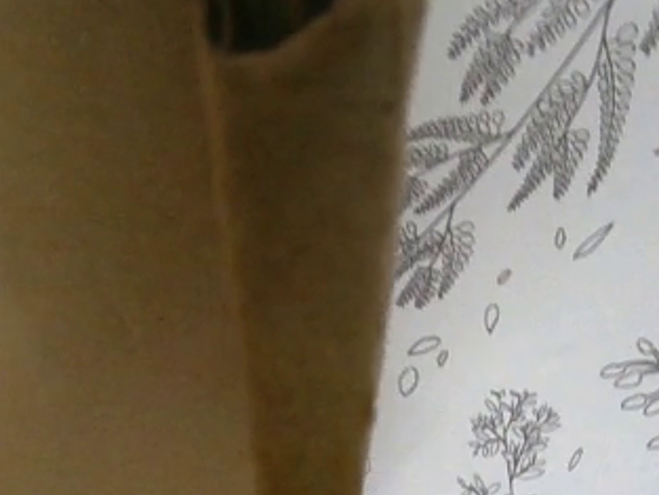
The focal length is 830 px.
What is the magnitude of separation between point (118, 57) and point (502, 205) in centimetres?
7.3

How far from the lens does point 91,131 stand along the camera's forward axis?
0.14 meters

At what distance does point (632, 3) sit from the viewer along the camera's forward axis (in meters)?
0.14

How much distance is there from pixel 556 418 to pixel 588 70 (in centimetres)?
7.1

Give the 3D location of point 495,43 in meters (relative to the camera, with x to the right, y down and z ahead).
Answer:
(0.028, -0.035, 0.142)

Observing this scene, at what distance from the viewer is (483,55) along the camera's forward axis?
143mm

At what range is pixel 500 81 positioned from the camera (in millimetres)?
144

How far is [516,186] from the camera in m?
0.15

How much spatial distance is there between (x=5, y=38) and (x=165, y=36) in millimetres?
27

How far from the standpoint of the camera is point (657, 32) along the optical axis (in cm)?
14.1

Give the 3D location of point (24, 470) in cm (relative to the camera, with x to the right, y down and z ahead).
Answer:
(-6.5, 4.7, 17.0)

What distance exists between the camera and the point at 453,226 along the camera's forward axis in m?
0.15

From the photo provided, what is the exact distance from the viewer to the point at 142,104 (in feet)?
0.46

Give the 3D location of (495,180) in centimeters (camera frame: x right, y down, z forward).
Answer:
(3.0, -1.2, 15.1)

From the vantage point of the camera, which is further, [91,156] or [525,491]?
[525,491]

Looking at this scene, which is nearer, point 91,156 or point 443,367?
point 91,156

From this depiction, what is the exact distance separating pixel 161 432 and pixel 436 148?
79mm

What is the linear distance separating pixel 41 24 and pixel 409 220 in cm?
7.3

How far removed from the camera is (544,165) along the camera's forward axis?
150mm

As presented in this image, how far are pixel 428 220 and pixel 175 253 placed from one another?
0.155 feet

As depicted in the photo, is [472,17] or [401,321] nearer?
[472,17]
